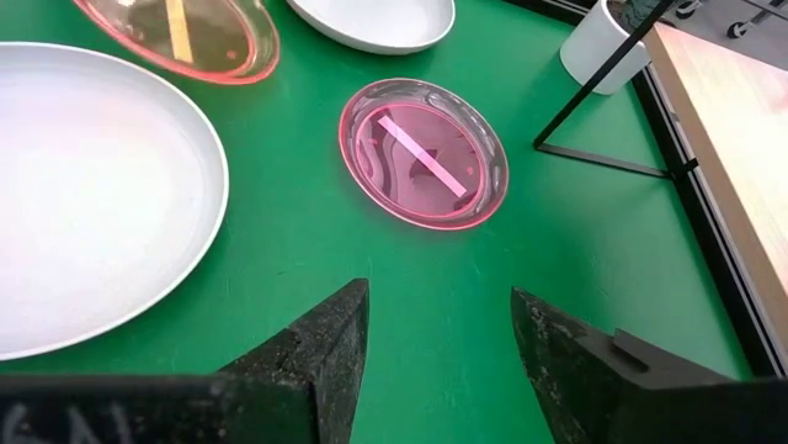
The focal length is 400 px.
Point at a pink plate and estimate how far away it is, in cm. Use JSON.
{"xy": [420, 143], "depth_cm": 35.3}
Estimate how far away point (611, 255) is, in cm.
37.4
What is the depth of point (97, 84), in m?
0.261
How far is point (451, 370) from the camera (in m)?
0.272
